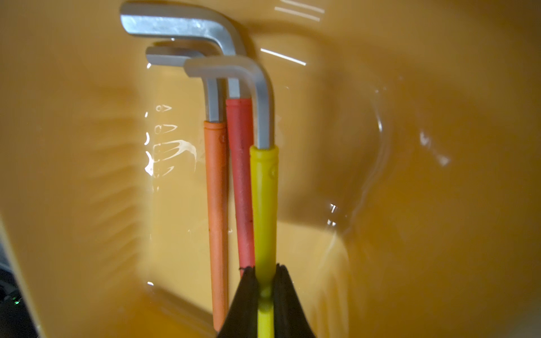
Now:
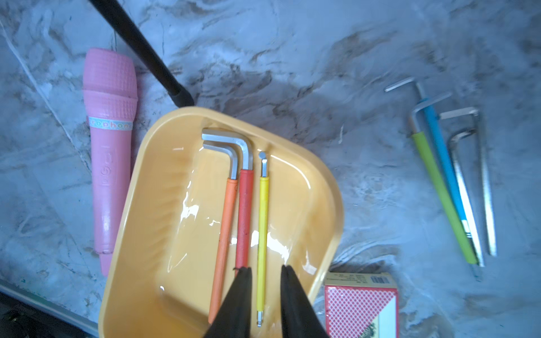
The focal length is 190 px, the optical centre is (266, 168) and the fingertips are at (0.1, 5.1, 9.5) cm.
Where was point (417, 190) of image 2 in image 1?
out of view
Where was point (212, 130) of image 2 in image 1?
[143, 7]
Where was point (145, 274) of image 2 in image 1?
[112, 275]
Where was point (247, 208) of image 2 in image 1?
[246, 178]
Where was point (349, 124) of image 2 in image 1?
out of view
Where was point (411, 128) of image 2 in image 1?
out of view
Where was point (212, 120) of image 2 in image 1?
out of view
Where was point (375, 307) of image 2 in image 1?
out of view
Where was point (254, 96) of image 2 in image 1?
out of view
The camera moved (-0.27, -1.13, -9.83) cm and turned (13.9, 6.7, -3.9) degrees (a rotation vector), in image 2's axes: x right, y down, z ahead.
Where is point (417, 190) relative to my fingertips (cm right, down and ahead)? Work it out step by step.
In image 1: out of view, so can't triangulate
Estimated depth ≈ 17.8 cm
Right of the camera = (x - centre x) * depth / focal length = (417 - 266) * 17.8 / 190 = 14.1 cm
Down from the camera = (y - centre y) * depth / focal length = (190 - 168) * 17.8 / 190 = 2.1 cm
From the fingertips = (right, down, depth) - fingertips = (14.1, 2.1, 17.8) - (0.1, 5.1, 9.5) = (14.0, -3.0, 8.3) cm
Between the fingers? no
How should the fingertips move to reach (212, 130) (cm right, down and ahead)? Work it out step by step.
In image 1: (143, 7)
Lens distortion: small
Corrected for the turn = (143, 7) rotated by (-13.9, -6.7, 3.9) degrees = (142, 58)
Parallax in y = 58 - 130 = -72 px
Pixels from centre = 58 - 168 = -110 px
Depth = (focal length * move down - pixels from centre * move ahead) / parallax = (190 * (-1.13) - (-110) * (-9.83)) / (-72) = (-214.7 - 1081.3) / (-72) = -1296 / (-72) = 18.0 cm
Right of the camera ≈ -5.2 cm
Down from the camera ≈ -3.3 cm
From the fingertips = (right, down, depth) - fingertips = (-5.2, -3.3, 18.0) - (0.1, 5.1, 9.5) = (-5.3, -8.4, 8.5) cm
Between the fingers? no
